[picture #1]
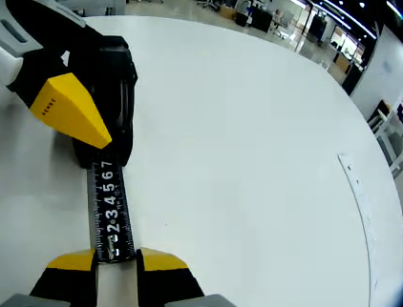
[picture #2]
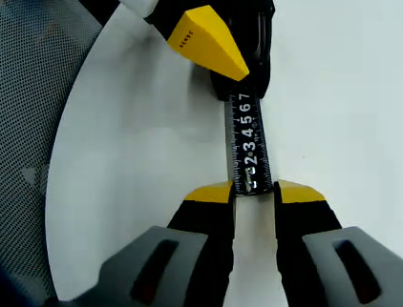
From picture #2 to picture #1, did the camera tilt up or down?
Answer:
Up
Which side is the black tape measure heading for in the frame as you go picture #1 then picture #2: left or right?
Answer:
Right
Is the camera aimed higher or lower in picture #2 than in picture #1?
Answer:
Lower
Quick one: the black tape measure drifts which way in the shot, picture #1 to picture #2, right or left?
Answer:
Right
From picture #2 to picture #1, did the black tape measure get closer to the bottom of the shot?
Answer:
Yes
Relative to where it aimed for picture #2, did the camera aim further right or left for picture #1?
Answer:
Right
